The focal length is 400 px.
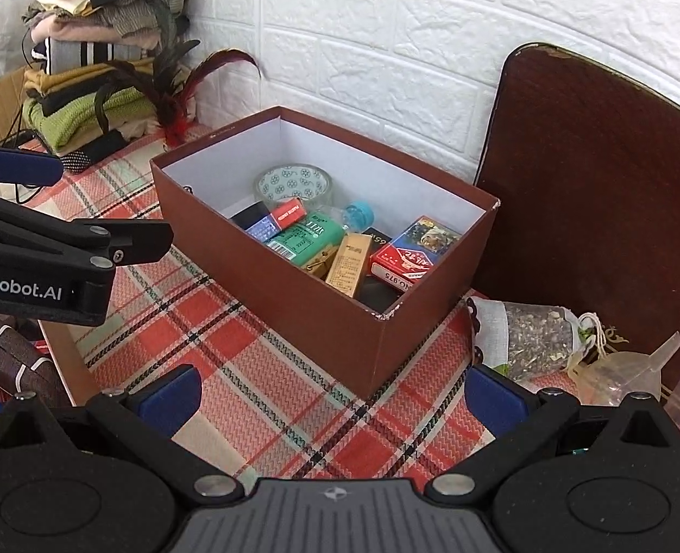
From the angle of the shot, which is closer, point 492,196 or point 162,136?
point 492,196

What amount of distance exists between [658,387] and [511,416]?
0.937ft

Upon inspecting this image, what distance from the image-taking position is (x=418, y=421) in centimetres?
30.5

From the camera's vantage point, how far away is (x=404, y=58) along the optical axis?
1.155 feet

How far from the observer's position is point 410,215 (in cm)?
41.6

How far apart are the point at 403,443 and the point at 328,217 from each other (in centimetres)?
21.7

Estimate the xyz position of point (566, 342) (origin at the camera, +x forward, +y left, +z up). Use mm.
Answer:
(310, -195, -57)

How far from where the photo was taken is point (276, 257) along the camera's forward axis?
27.7cm

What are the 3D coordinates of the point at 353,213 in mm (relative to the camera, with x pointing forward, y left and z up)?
(429, -15, 66)

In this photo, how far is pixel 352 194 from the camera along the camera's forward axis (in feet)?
1.503

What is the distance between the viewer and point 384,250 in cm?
34.7

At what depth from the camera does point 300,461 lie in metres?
0.283

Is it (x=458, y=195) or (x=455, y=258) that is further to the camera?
(x=458, y=195)

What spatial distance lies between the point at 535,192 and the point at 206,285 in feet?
1.061

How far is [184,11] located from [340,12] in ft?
1.080

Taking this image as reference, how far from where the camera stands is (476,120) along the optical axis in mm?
340

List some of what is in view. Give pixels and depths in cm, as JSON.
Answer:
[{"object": "brown cardboard box", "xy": [303, 309], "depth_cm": 29.8}, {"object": "gold box", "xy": [352, 263], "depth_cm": 31.8}, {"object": "tape roll", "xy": [295, 184], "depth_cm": 45.8}, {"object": "seed pouch", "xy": [531, 336], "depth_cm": 31.0}, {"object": "red card pack", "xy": [409, 252], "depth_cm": 34.8}, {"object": "green bottle", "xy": [311, 238], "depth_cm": 36.4}]

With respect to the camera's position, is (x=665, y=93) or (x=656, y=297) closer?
(x=665, y=93)
